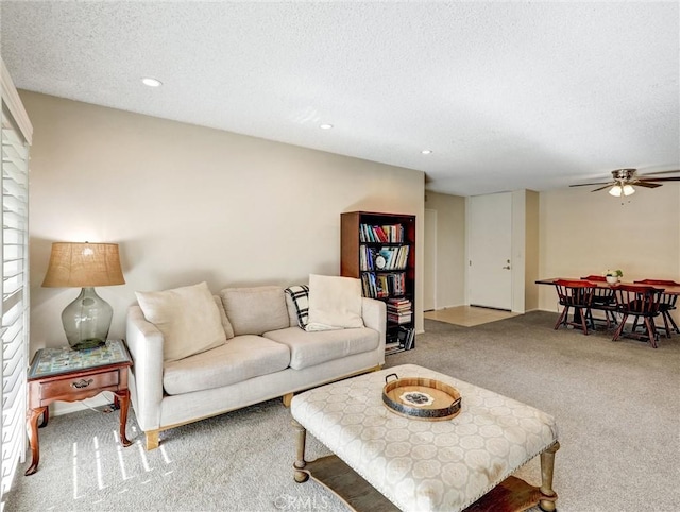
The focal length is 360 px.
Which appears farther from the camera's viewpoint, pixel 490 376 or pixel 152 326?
pixel 490 376

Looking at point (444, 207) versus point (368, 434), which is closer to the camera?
point (368, 434)

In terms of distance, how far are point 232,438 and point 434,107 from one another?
2729 mm

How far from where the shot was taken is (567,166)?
4621 mm

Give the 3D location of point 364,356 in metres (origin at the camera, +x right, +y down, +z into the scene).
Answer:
(0.22, 0.89, 3.22)

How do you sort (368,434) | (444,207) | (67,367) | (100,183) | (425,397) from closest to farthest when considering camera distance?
(368,434) < (425,397) < (67,367) < (100,183) < (444,207)

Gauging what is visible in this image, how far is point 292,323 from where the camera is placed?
133 inches

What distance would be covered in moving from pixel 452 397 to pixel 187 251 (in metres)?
2.44

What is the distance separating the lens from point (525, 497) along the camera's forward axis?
65.6 inches

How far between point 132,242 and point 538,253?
6734 millimetres

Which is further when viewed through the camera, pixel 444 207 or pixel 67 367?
pixel 444 207

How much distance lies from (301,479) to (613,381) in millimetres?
3029

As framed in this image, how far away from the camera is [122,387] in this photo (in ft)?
7.29

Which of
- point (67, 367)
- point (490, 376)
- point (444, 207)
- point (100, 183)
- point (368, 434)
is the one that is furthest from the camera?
point (444, 207)

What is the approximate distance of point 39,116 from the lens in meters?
2.55

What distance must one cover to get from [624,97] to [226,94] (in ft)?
9.10

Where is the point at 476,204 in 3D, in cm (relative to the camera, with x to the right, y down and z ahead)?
(273, -103, 726)

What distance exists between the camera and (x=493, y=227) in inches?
275

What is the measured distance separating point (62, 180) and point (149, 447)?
1959 millimetres

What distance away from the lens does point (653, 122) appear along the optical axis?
9.89 feet

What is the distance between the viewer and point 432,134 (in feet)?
11.2

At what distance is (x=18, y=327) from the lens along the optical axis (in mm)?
2018

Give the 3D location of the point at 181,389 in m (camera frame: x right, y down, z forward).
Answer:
(-0.98, 0.82, 2.24)
